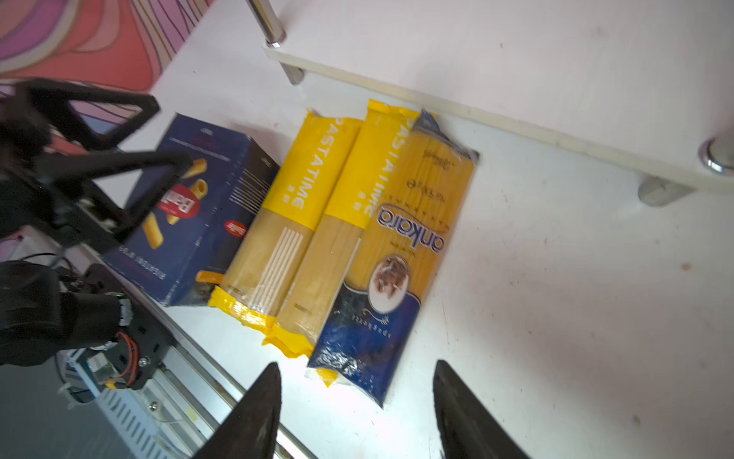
### Does a 200 mm opening suffice to grasp the blue bag at 393,246 across its width? Answer yes or no.
yes

### Let me know the depth of the rigatoni box at 199,222.
289 mm

### Length of the blue bag at 393,246 (longest side)?
262 mm

